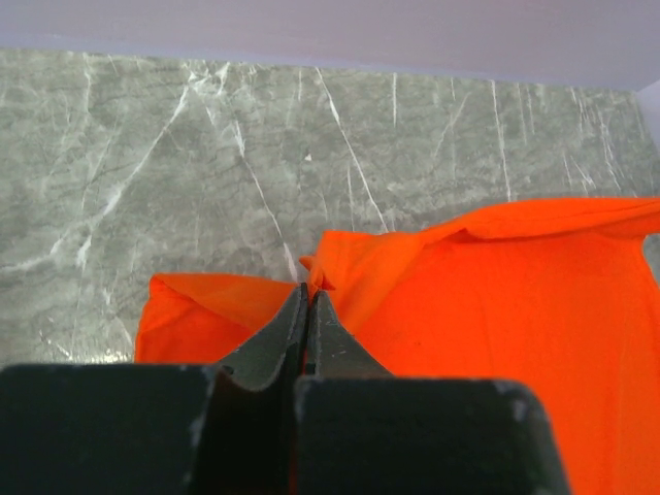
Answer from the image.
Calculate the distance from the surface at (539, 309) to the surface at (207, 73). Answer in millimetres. 388 mm
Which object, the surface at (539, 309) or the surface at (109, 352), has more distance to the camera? the surface at (539, 309)
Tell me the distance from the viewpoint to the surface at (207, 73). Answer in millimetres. 334 mm
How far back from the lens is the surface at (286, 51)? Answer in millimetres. 364 mm
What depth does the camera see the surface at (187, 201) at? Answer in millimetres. 299 mm
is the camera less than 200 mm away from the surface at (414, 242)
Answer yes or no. no
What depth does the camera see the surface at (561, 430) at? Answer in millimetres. 383 mm
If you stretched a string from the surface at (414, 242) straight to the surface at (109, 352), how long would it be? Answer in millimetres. 250 mm
